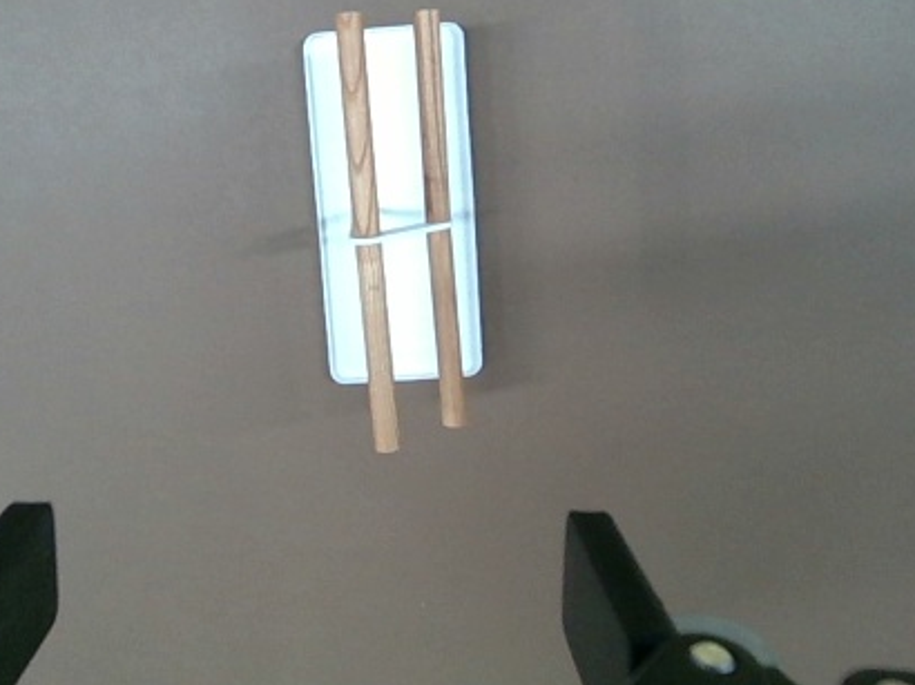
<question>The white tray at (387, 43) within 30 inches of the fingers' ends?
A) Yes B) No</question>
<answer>A) Yes</answer>
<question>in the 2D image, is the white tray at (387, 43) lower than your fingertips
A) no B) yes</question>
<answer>A) no</answer>
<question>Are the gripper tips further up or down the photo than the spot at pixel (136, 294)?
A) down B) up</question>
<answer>A) down</answer>
